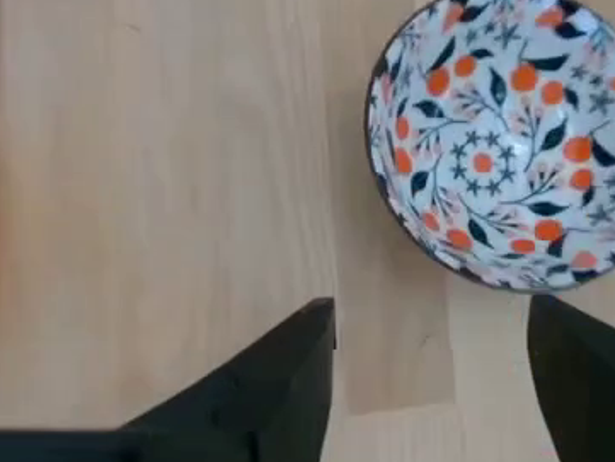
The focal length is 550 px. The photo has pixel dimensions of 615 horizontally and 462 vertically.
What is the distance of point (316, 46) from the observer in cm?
25.8

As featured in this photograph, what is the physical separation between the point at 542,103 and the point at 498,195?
47 mm

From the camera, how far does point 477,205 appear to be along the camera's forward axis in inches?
9.56

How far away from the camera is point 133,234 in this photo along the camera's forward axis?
0.793 ft

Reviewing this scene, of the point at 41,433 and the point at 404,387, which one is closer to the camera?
the point at 41,433

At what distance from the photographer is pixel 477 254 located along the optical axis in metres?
0.22

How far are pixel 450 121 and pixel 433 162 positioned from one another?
0.02 metres

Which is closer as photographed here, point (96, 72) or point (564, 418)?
point (564, 418)

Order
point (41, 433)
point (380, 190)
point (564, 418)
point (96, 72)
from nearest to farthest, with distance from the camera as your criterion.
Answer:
point (41, 433) < point (564, 418) < point (380, 190) < point (96, 72)

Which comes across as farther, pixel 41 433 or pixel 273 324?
pixel 273 324

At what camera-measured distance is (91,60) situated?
0.828ft

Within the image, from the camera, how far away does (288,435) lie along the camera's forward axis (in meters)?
0.07

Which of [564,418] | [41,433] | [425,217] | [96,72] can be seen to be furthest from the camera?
[96,72]

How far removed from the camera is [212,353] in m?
0.23

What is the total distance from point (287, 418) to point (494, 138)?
209 mm

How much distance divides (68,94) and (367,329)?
0.16 meters

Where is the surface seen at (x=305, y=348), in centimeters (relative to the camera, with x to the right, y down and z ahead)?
(0.0, 1.7, 8.1)

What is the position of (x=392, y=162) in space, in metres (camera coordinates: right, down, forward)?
(0.035, -0.028, 0.225)

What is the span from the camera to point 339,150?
0.824ft

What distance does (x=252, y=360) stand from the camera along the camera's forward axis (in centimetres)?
7.8

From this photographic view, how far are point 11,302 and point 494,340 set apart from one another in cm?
20.2

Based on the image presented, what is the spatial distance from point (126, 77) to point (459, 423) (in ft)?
0.68

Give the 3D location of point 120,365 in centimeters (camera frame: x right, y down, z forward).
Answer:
(-7.4, 5.4, 23.4)
